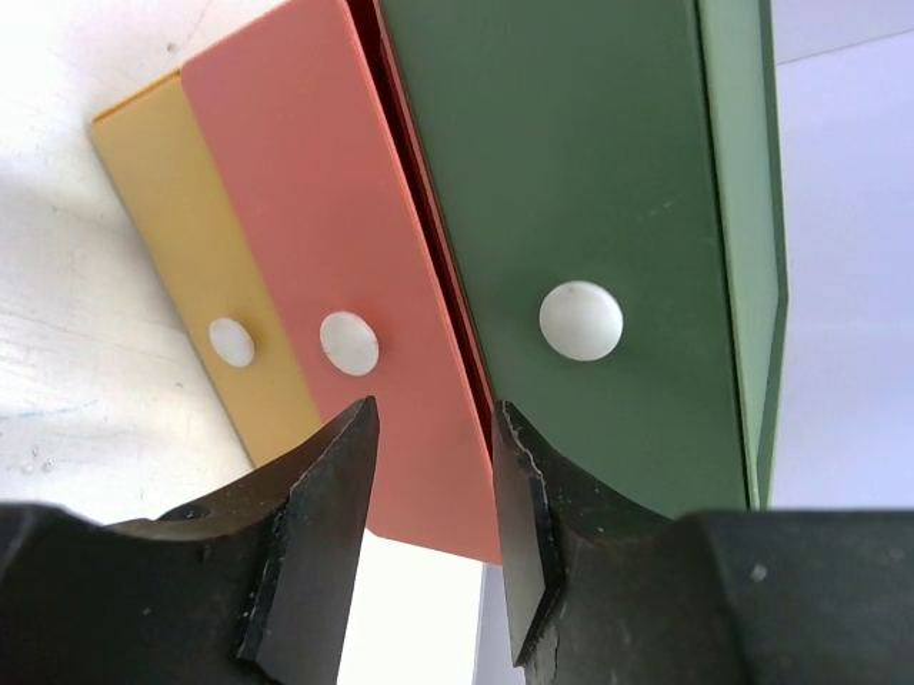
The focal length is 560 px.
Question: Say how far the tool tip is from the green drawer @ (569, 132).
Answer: 3.0 inches

